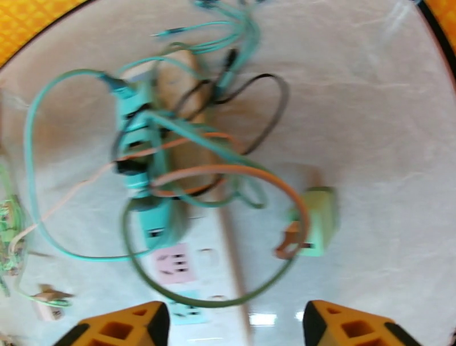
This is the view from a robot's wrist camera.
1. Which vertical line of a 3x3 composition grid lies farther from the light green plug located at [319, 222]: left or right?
left
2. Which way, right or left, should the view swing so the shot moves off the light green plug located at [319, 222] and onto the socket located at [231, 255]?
left
